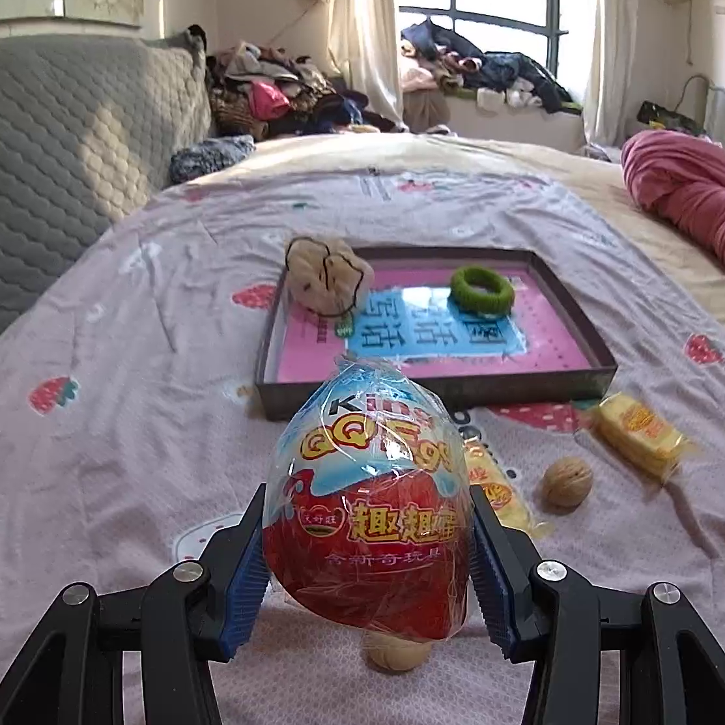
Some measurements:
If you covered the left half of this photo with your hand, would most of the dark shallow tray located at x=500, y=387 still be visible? Yes.
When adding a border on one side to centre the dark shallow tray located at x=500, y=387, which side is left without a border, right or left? Left.
